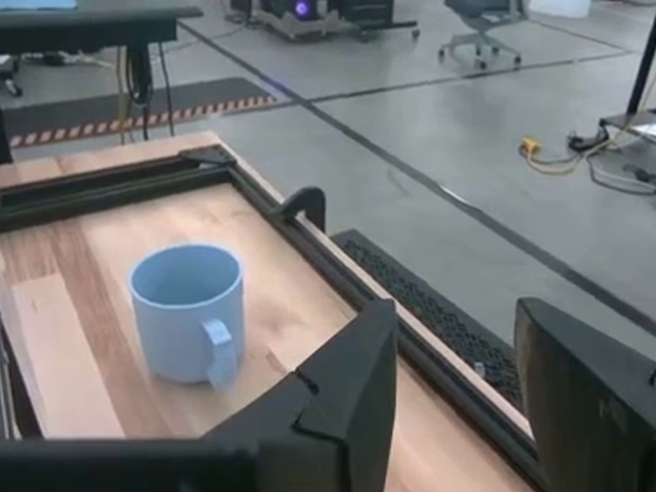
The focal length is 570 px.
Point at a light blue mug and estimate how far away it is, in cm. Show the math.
Position in the image: (187, 278)
Endpoints: (186, 245), (186, 382)
Size in the image = 382 - 245 = 137 px
True size ~ 11.3 cm
Depth = focal length * true size / size in the image = 570 * 11.3 / 137 = 47.0 cm
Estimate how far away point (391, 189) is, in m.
2.594
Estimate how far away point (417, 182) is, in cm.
267.9
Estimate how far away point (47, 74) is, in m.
3.461
